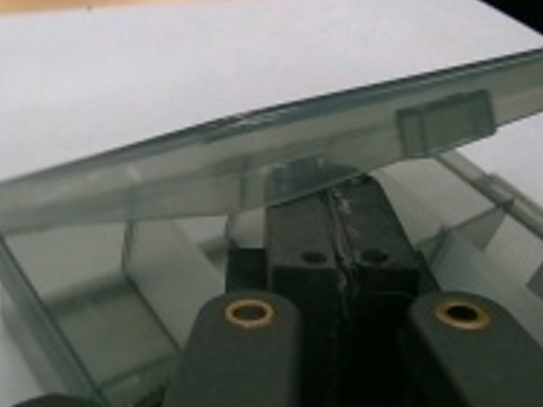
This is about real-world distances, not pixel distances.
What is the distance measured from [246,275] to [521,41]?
0.547 metres

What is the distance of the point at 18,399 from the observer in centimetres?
18.4

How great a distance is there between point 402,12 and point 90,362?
0.443 metres

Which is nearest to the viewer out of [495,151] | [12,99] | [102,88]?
[12,99]

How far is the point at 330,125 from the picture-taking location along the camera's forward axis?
10.4 centimetres

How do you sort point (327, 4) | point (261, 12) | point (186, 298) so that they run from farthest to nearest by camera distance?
point (327, 4), point (261, 12), point (186, 298)

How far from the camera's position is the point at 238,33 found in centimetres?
42.8

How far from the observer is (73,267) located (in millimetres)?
219

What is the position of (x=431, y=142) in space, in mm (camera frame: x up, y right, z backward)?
(11, 30, -117)

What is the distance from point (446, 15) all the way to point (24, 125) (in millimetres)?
408

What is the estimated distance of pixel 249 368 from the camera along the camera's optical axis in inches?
2.46

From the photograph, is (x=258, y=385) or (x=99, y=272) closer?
(x=258, y=385)

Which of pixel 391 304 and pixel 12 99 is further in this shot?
pixel 12 99

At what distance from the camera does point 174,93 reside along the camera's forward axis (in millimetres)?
346

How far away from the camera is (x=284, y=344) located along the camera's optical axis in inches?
2.60

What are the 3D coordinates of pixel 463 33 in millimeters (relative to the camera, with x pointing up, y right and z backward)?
(145, 163, -539)

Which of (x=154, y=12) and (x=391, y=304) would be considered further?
(x=154, y=12)

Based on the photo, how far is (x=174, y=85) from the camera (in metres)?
0.351

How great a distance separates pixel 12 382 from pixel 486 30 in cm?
50.6

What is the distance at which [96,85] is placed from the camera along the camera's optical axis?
33.2 centimetres

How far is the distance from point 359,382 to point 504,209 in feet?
0.661

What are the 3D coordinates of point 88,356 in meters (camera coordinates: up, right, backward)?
(-0.050, -0.060, -0.202)
